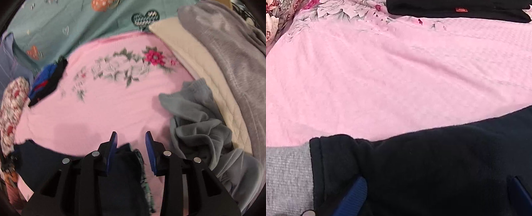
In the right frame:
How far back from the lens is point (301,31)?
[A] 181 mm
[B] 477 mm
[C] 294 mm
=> [C] 294 mm
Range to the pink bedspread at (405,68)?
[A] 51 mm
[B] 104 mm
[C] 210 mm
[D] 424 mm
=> [C] 210 mm
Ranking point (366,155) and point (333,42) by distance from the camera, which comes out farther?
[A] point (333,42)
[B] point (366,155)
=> [A] point (333,42)
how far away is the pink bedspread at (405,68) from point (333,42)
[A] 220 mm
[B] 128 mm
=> [B] 128 mm
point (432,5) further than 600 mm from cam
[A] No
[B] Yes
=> [A] No
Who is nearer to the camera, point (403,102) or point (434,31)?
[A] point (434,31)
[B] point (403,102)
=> [B] point (403,102)
